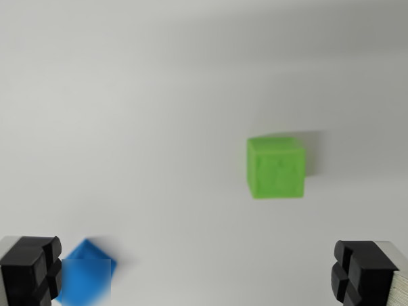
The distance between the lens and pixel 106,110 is 0.392 m.
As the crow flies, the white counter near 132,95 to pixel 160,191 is 0.120 m.
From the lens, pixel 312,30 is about 0.370 m away.
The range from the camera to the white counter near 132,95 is 0.387 m.
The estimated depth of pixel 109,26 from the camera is 0.367 m.
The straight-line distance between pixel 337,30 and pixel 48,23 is 0.305 m.
